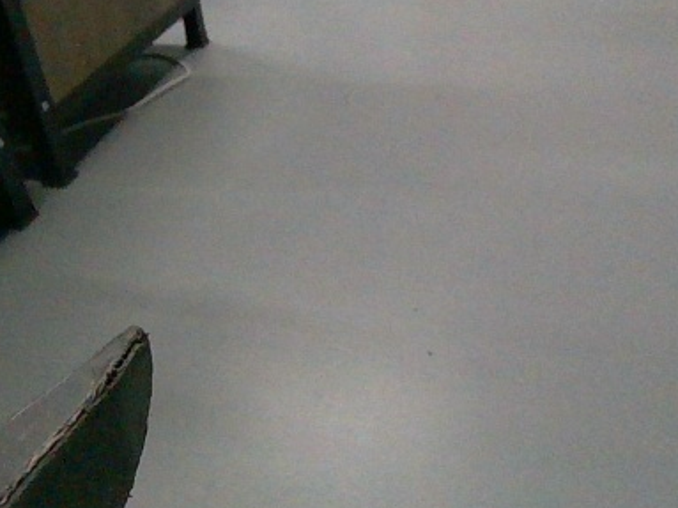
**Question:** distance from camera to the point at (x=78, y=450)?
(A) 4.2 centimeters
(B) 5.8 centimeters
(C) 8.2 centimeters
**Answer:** C

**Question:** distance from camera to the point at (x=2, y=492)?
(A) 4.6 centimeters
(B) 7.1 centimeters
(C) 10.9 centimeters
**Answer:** B

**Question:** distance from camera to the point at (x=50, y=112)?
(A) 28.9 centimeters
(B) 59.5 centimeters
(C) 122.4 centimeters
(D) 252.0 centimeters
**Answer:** C

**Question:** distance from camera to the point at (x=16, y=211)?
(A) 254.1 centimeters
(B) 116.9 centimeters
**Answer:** B

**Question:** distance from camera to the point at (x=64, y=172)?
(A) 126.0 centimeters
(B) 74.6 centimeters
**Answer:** A

